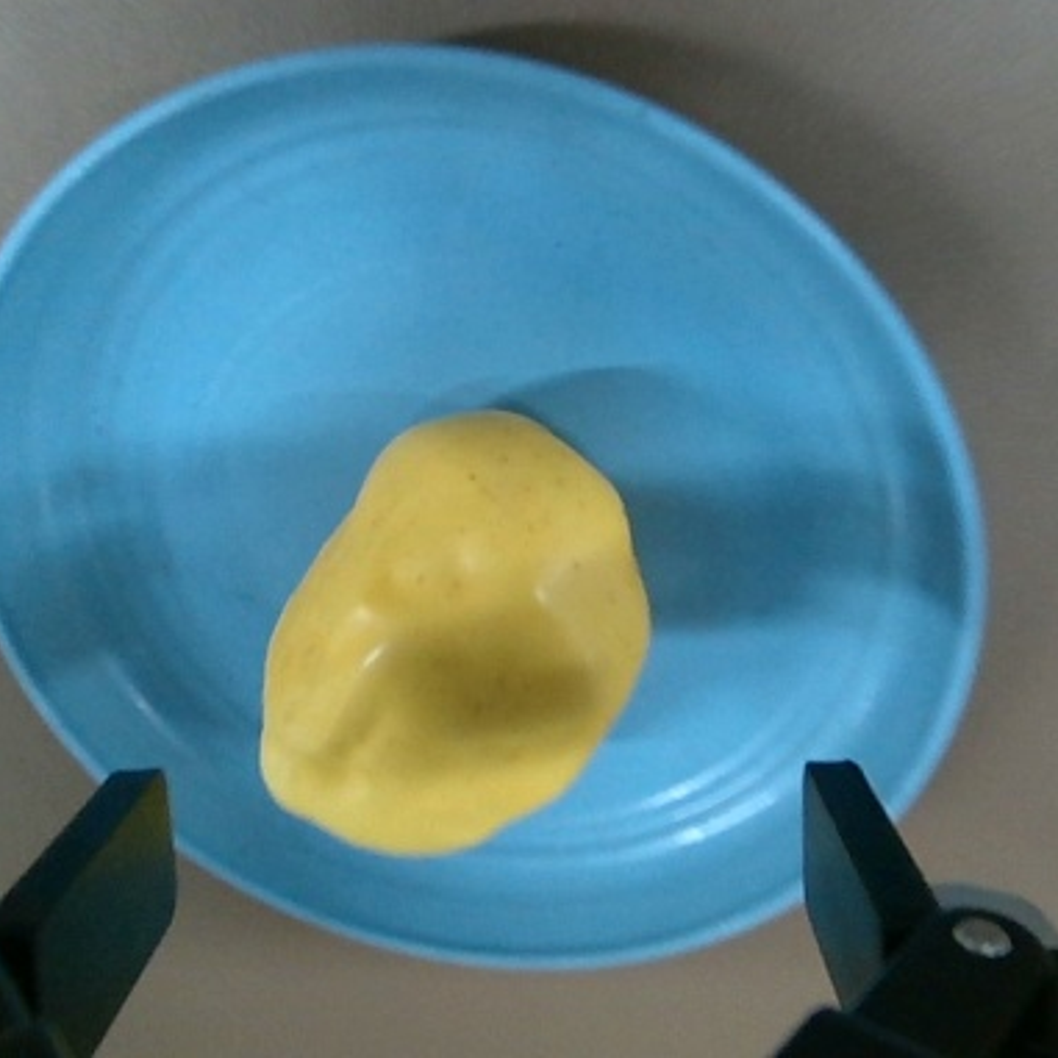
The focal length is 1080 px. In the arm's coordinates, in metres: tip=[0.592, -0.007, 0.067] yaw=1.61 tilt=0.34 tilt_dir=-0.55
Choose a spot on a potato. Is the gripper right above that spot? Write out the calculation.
Potato: at (456, 667)
Spot straight below the gripper: (526, 676)
Offset right in the image ≈ -0.012 m
Offset up in the image ≈ 0.002 m
Image right, in the arm's axes = (cos(yaw), sin(yaw)) = (cos(1.61), sin(1.61)) = (-0.039, 0.999)
Image up, in the arm's axes = (-sin(yaw), cos(yaw)) = (-0.999, -0.039)
Move = offset right * image right + offset up * image up = -0.012 * (-0.039, 0.999) + 0.002 * (-0.999, -0.039) = (-0.002, -0.012) m
New position = tip + move = (0.592, -0.007) + (-0.002, -0.012) = (0.590, -0.019) m
Distance to move = sqrt((-0.002)^2 + (-0.012)^2) = 0.012 m
Lined up (within 0.02 m)? 0.012 < 0.02, so yes
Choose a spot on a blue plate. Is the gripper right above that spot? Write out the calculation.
Blue plate: at (165, 365)
Spot straight below the gripper: (526, 676)
Offset right in the image ≈ -0.080 m
Offset up in the image ≈ 0.041 m
Image right, in the arm's axes = (cos(yaw), sin(yaw)) = (cos(1.61), sin(1.61)) = (-0.039, 0.999)
Image up, in the arm's axes = (-sin(yaw), cos(yaw)) = (-0.999, -0.039)
Move = offset right * image right + offset up * image up = -0.080 * (-0.039, 0.999) + 0.041 * (-0.999, -0.039) = (-0.038, -0.082) m
New position = tip + move = (0.592, -0.007) + (-0.038, -0.082) = (0.554, -0.089) m
Distance to move = sqrt((-0.038)^2 + (-0.082)^2) = 0.090 m
Lined up (within 0.02 m)? 0.090 >= 0.02, so no
